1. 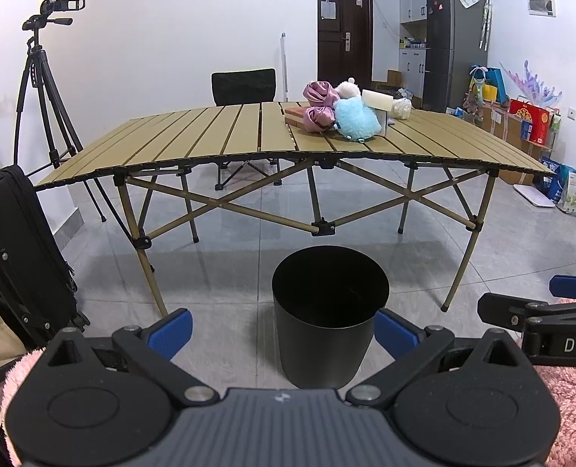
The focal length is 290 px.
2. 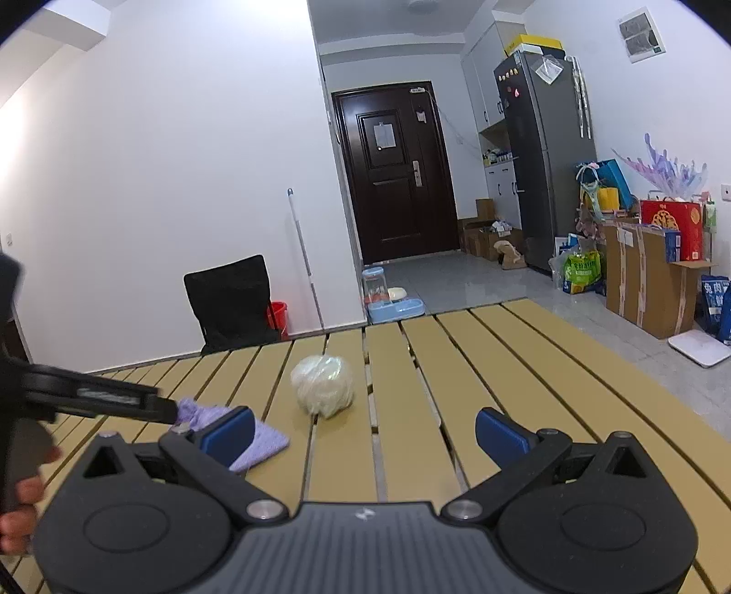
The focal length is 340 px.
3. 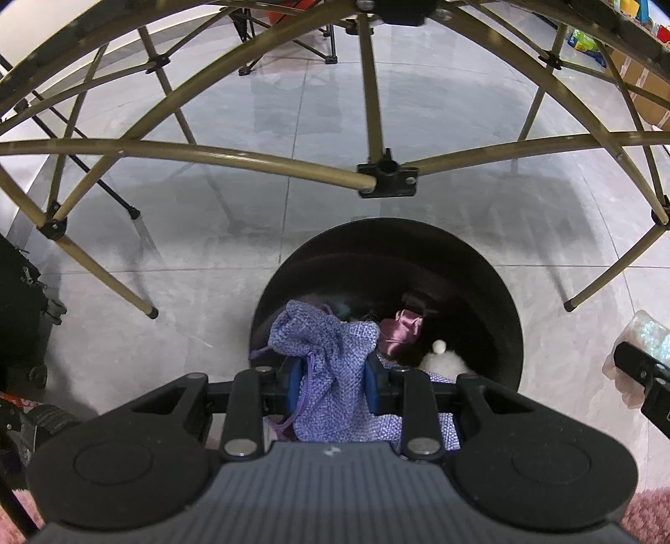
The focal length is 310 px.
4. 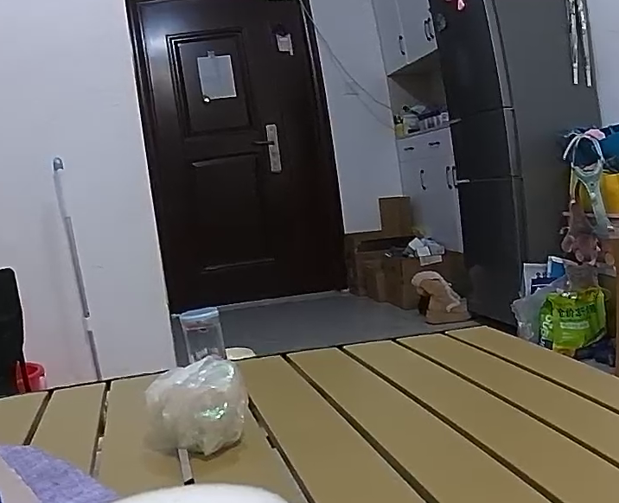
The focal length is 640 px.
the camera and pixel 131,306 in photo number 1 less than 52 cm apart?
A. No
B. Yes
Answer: A
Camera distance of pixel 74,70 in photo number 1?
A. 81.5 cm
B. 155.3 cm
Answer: B
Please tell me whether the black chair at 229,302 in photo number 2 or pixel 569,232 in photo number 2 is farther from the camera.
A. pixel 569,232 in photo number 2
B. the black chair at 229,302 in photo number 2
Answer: A
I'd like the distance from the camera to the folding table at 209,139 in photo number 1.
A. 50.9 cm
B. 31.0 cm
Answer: A
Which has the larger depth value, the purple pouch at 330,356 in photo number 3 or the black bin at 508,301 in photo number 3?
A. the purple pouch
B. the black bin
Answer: B
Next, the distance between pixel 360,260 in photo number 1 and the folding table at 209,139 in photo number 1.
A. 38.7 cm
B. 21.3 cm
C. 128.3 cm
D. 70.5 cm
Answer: A
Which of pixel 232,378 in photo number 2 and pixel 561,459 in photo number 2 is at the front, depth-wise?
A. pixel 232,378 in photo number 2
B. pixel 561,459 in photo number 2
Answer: B
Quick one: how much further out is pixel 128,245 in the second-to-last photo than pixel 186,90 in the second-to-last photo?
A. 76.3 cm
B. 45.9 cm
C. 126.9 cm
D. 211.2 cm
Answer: B
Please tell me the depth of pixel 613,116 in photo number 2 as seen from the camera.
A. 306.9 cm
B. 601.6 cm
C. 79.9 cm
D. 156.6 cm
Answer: D
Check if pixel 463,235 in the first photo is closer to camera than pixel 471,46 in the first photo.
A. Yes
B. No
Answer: A
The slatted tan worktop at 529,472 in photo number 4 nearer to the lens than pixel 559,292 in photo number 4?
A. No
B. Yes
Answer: B
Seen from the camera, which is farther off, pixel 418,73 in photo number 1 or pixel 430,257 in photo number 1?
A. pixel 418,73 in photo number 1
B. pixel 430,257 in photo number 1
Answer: A
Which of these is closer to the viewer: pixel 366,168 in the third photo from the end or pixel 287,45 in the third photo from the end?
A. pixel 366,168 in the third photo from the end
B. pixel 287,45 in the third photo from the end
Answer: B
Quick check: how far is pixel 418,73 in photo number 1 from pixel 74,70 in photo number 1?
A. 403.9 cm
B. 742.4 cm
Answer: A
